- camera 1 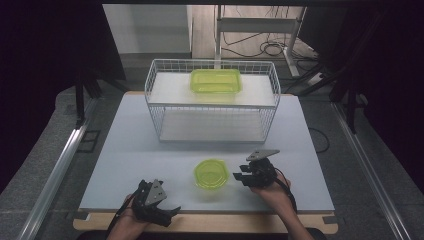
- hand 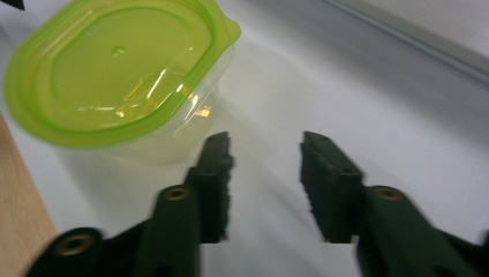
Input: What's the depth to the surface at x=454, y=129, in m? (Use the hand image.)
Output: 0.145
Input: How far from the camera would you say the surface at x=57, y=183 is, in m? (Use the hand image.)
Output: 0.163
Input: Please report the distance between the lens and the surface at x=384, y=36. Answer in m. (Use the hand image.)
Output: 0.181
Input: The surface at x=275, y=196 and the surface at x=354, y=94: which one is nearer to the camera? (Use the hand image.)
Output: surface at x=275, y=196
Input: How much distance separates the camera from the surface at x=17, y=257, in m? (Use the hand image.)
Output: 0.161
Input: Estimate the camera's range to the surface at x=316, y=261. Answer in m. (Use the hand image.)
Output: 0.125
